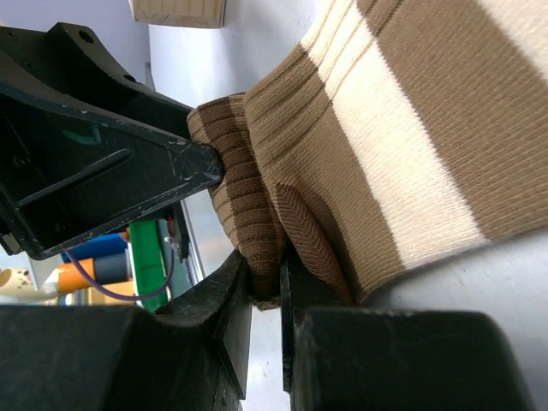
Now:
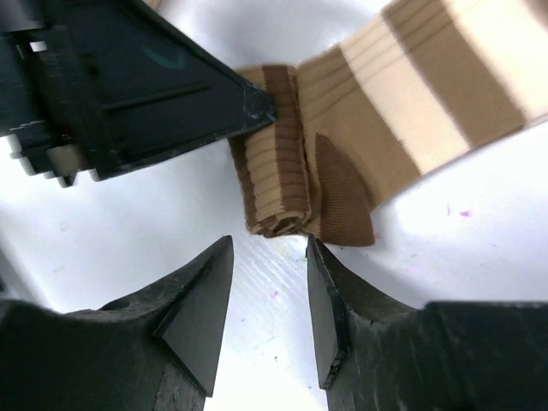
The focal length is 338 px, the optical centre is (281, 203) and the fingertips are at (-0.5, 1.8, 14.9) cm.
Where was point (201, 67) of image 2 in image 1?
[117, 136]
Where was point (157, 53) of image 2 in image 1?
[75, 132]
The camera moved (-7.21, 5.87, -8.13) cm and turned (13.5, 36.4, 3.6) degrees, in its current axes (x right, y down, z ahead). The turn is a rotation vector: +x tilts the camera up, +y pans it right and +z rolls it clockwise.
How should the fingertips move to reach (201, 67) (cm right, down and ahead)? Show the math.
In image 1: (117, 136)
Lens distortion: small
Corrected for the turn = (117, 136) rotated by (-13.5, -36.4, -3.6) degrees = (-354, 227)
Shift in x = -354 - 201 = -555 px
Pixels from centre = -354 - 281 = -635 px
Depth = (focal length * move right - pixels from centre * move ahead) / shift = (338 * (-7.21) - (-635) * (-8.13)) / (-555) = (-2436.98 - 5162.55) / (-555) = -7599.53 / (-555) = 13.7 cm
Right of the camera = (x - centre x) * depth / focal length = (201 - 281) * 13.7 / 338 = -3.2 cm
Down from the camera = (y - centre y) * depth / focal length = (67 - 203) * 13.7 / 338 = -5.5 cm
Offset = (right, down, depth) - fingertips = (-3.2, -5.5, 13.7) - (-0.5, 1.8, 14.9) = (-2.7, -7.3, -1.2) cm
Between the fingers? no
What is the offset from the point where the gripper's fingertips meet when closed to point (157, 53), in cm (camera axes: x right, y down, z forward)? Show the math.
In image 1: (75, 132)
Lens distortion: small
Corrected for the turn = (75, 132) rotated by (-13.5, -36.4, -3.6) degrees = (-528, 221)
Shift in x = -528 - 157 = -685 px
Pixels from centre = -528 - 281 = -809 px
Depth = (focal length * move right - pixels from centre * move ahead) / shift = (338 * (-7.21) - (-809) * (-8.13)) / (-685) = (-2436.98 - 6577.17) / (-685) = -9014.15 / (-685) = 13.2 cm
Right of the camera = (x - centre x) * depth / focal length = (157 - 281) * 13.2 / 338 = -4.8 cm
Down from the camera = (y - centre y) * depth / focal length = (53 - 203) * 13.2 / 338 = -5.9 cm
Offset = (right, down, depth) - fingertips = (-4.8, -5.9, 13.2) - (-0.5, 1.8, 14.9) = (-4.3, -7.7, -1.7) cm
Between the fingers? no
